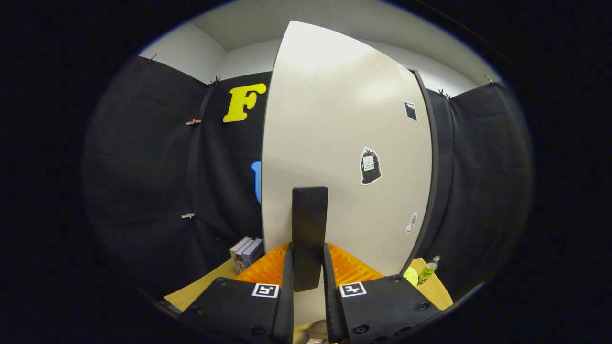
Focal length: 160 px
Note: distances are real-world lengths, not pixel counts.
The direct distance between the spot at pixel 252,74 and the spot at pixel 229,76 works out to 9.4 inches.
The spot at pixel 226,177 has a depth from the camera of 32.3 inches.
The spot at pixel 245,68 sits 31.9 inches from the camera.
